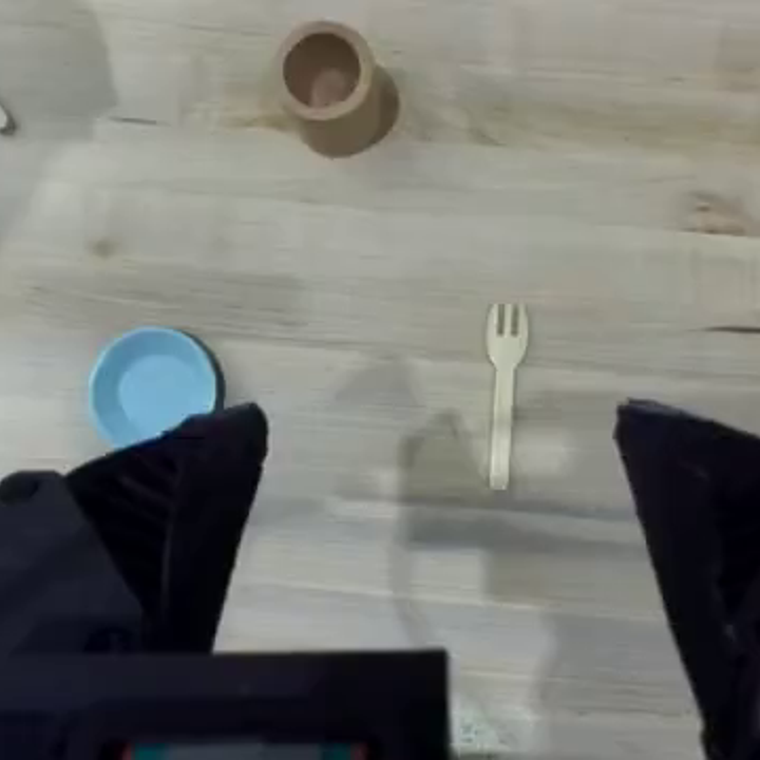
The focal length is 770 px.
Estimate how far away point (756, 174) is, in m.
0.478
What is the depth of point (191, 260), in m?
0.486
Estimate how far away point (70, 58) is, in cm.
49.9
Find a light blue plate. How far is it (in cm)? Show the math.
Pixel: (157, 387)
Endpoints: (92, 407), (207, 354)
Apparent size = sqrt((207 - 92)^2 + (407 - 354)^2) = 127 px
Real size ≈ 7.7 cm
Depth = focal length * real size / apparent size = 770 * 7.7 / 127 = 46.7 cm
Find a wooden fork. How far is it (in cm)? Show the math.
Pixel: (507, 319)
Endpoints: (507, 305), (507, 486)
Apparent size = 486 - 305 = 181 px
Real size ≈ 11.1 cm
Depth = focal length * real size / apparent size = 770 * 11.1 / 181 = 47.2 cm
